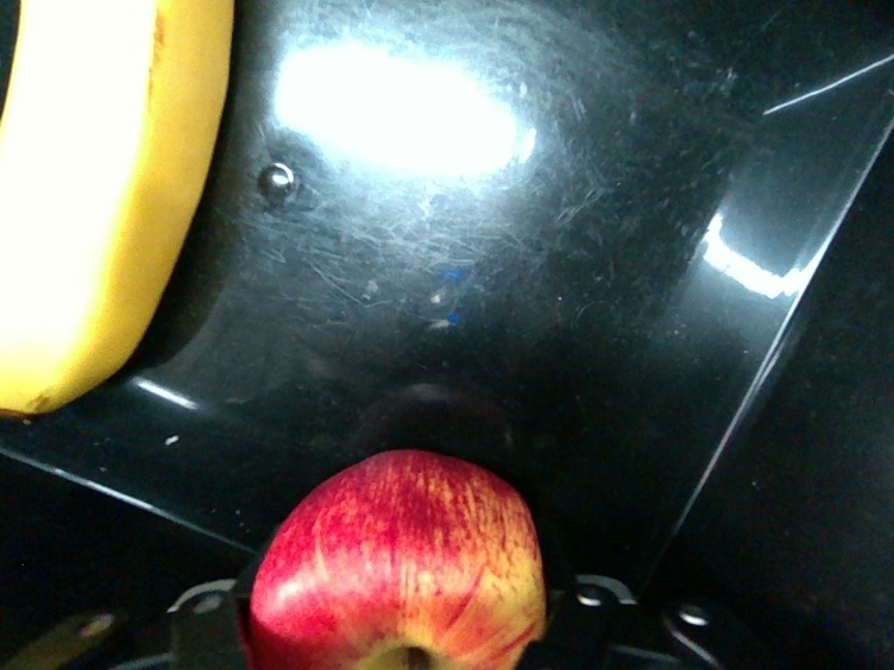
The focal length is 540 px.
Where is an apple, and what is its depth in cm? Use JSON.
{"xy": [405, 564], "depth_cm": 11.0}
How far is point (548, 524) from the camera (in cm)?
14.9
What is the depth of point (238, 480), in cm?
16.6
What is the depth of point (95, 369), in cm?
13.9
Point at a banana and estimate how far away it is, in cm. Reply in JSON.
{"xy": [116, 94], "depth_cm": 11.6}
